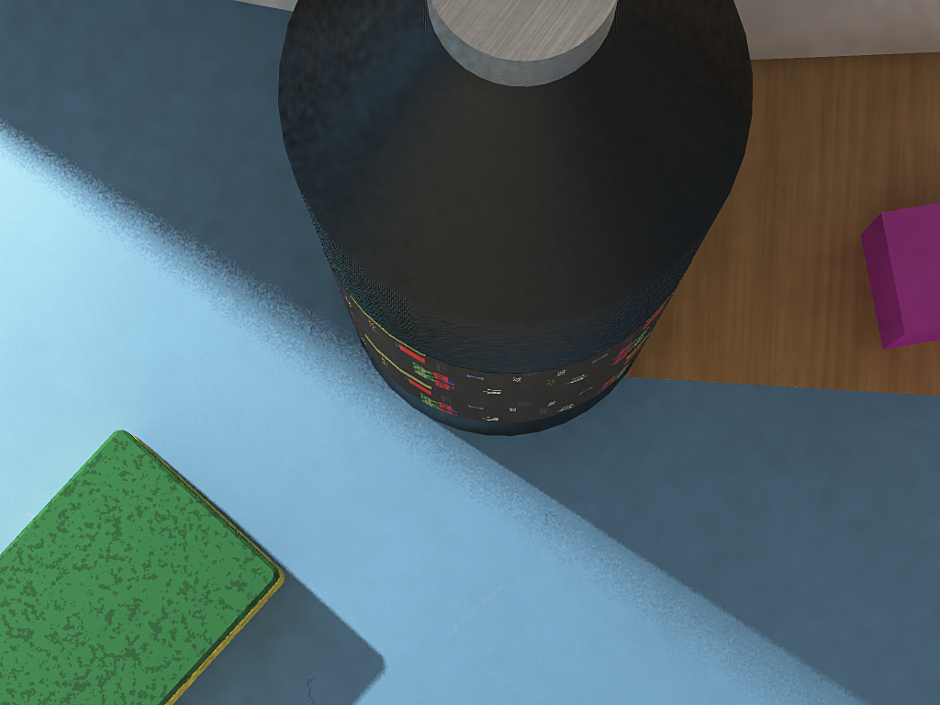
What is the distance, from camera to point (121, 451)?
61.7 cm

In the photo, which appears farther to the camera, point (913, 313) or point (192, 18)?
point (192, 18)

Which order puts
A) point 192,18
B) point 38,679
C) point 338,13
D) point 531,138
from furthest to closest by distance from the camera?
point 192,18
point 38,679
point 338,13
point 531,138

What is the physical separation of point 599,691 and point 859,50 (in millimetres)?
197

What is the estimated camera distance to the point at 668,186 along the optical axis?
39.8 cm

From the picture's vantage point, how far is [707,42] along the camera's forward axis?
1.311 ft

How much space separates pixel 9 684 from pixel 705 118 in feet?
0.978

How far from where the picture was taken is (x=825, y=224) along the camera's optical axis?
2.134 feet

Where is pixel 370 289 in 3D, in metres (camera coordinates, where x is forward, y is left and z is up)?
(0.437, 0.019, 0.012)

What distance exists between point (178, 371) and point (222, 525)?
0.180 ft

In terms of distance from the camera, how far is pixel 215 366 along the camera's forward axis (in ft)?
2.121

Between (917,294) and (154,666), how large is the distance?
0.754 ft

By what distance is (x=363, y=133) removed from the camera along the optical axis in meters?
0.391

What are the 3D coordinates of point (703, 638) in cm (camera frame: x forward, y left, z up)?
(63.6, -6.6, -8.1)

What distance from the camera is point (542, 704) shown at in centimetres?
63.4

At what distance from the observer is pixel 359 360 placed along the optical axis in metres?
0.647

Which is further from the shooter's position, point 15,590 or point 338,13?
point 15,590

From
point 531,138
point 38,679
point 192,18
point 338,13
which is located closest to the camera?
point 531,138

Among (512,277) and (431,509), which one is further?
(431,509)

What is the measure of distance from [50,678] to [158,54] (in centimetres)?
18.3

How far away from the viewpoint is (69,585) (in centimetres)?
61.3

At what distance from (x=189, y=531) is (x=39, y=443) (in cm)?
6.0

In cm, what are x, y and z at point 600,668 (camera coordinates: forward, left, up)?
(63.5, -3.7, -8.9)
